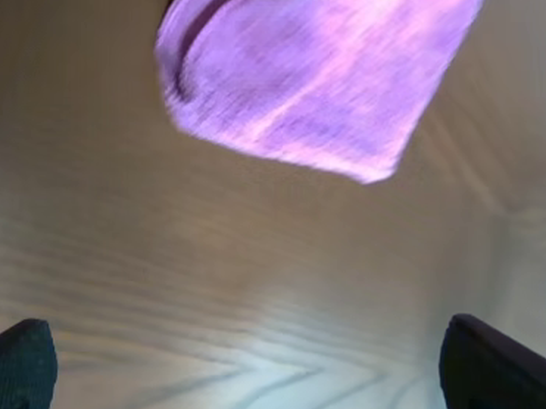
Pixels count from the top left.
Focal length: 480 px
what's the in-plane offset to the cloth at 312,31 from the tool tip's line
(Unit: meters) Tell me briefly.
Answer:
0.032m to the right and 0.035m up, then it's aligned.
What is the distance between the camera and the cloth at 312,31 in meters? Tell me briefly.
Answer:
Roughly 0.205m.
